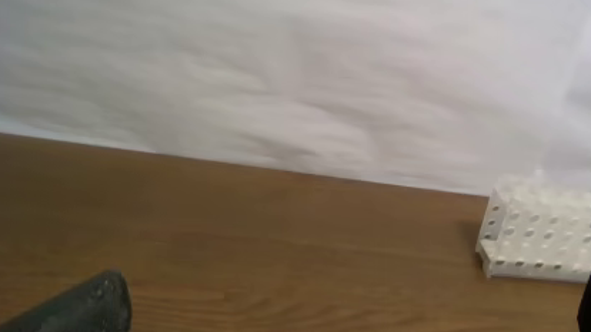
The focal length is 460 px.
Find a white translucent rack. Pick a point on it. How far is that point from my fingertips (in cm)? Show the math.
Where the fingertips would meet: pixel (353, 300), depth ~ 9.7 cm
White translucent rack: pixel (558, 234), depth ~ 49.6 cm
Ahead = object depth - fingertip depth = 49.6 - 9.7 = 39.9 cm
Right of the fingertips ~ 22.2 cm
Down from the fingertips ~ 7.6 cm
Straight-line distance = sqrt(ahead**2 + right**2 + down**2) = sqrt(39.9**2 + 22.2**2 + 7.6**2) = 46.3 cm
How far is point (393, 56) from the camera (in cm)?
60.3
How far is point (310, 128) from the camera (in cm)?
64.8
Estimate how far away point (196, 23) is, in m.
0.59
